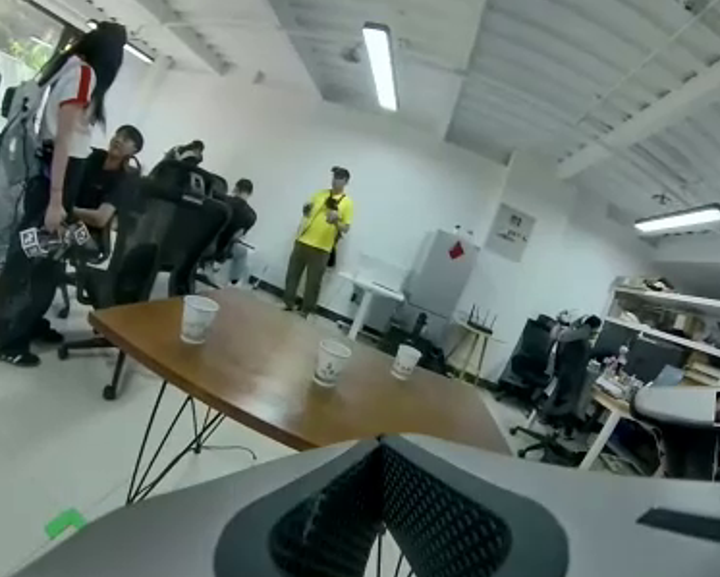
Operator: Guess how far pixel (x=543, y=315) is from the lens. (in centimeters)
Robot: 326 cm.
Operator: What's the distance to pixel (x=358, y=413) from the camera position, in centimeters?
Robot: Looks like 59 cm.
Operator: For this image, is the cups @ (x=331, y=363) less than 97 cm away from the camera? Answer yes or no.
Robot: yes
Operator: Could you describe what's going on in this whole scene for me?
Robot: It looks like an office or workshop with white walls, where a few people are gathered on the left and someone in a bright yellow shirt stands near the back wall. In front of the camera there is a wooden table with a few paper cups on it. Office chairs, shelves and a cluttered desk fill the right side of the room.
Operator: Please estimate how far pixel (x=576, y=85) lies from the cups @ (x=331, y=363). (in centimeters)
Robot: ~278 cm
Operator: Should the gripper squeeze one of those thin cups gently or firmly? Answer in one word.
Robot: Gently
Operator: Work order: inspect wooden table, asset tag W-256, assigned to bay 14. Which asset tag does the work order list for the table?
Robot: The work order lists asset tag W-256.
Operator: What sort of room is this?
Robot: An office or workshop
